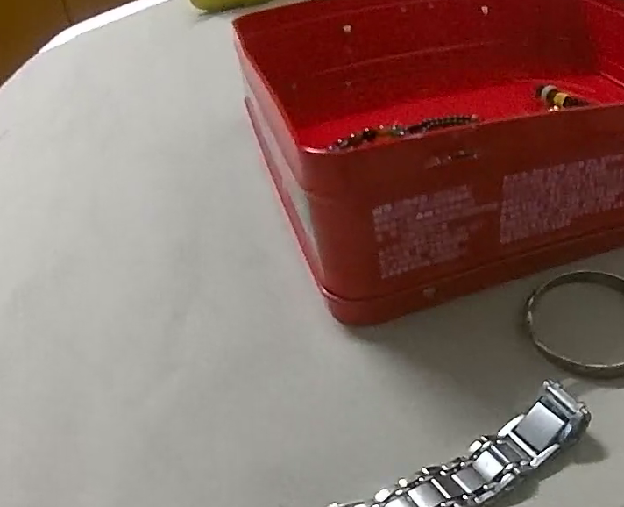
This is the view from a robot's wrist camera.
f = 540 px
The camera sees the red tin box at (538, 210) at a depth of 17.4cm.
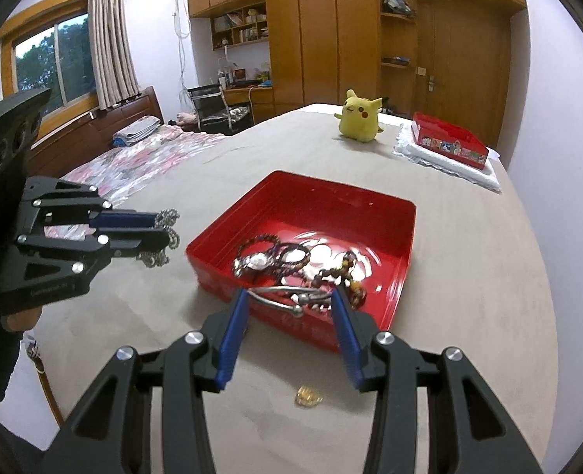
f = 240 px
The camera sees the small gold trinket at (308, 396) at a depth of 20.1cm.
